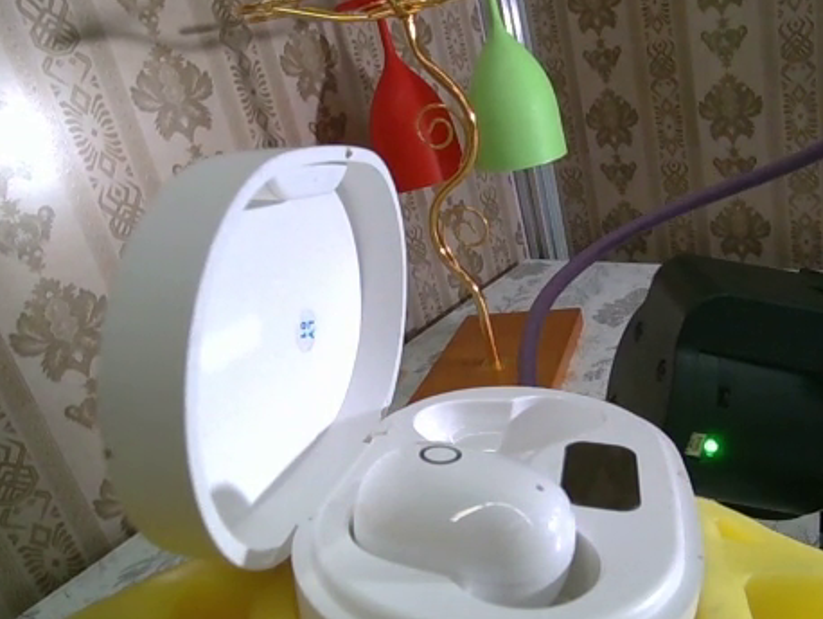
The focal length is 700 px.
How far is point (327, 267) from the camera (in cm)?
9.6
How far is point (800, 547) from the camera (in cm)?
7.3
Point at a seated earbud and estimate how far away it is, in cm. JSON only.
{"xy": [475, 517], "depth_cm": 6.1}
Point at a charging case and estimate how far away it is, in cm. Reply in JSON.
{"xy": [256, 333], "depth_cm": 7.8}
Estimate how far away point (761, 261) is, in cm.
79.1
